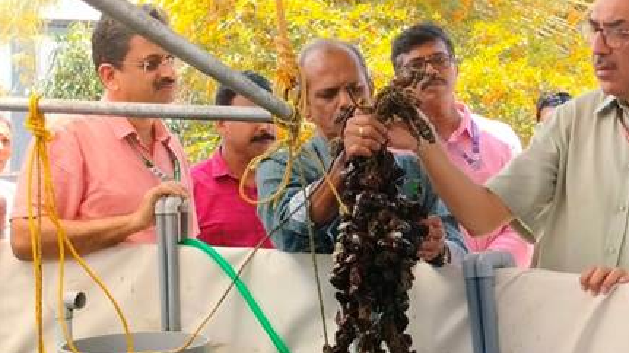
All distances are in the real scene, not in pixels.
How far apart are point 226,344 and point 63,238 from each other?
958 mm

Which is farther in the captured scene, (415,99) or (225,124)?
(225,124)

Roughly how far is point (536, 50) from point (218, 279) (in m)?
11.3

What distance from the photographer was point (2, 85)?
2361 cm

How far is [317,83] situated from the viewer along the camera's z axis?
4.64 m

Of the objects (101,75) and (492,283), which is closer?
(492,283)

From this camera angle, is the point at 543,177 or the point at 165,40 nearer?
the point at 165,40

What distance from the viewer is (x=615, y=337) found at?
3.65 metres

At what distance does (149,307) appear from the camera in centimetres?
482

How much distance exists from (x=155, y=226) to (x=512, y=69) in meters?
10.4

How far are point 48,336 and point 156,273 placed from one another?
54cm

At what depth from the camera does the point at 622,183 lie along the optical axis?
4.22m

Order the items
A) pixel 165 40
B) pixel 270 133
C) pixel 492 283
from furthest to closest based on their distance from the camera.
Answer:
pixel 270 133
pixel 492 283
pixel 165 40

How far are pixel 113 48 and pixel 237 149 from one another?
1.13 metres

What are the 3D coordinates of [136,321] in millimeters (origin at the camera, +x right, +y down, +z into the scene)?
(-689, 562, 4821)

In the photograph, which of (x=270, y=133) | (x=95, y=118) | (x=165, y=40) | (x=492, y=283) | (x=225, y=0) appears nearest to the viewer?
(x=165, y=40)

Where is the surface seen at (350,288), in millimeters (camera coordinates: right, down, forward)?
(96, 293, 3256)

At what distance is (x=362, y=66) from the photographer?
4.77 m

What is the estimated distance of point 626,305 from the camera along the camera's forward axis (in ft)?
11.9

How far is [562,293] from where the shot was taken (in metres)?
3.81

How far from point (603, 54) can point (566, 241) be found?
0.67 meters

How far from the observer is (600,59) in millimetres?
4236

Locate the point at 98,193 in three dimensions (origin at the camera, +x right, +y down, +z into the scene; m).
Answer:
(-0.85, 0.07, 4.90)
